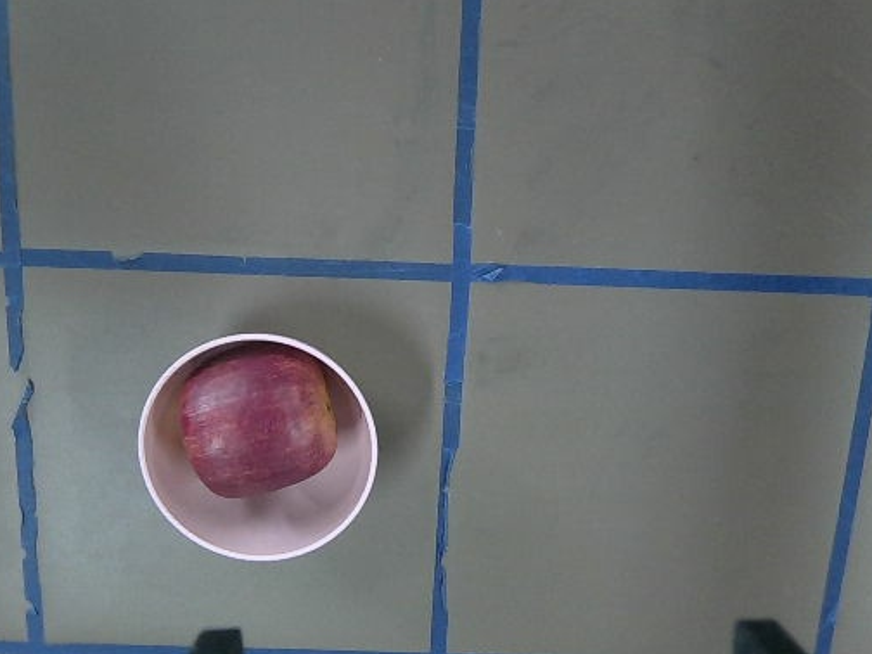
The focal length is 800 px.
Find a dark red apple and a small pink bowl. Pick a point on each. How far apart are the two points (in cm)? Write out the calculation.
Dark red apple: at (256, 407), depth ≈ 38.8 cm
Small pink bowl: at (288, 523), depth ≈ 43.5 cm
Offset in the image plane ≈ 6.6 cm
Depth offset = 43.5 - 38.8 = 4.7 cm
Distance = √(offset in the image plane² + depth offset²) = √(6.6² + 4.7²) = 8.1 cm
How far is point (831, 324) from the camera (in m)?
0.445
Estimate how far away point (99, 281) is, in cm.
43.6
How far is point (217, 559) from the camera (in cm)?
47.3
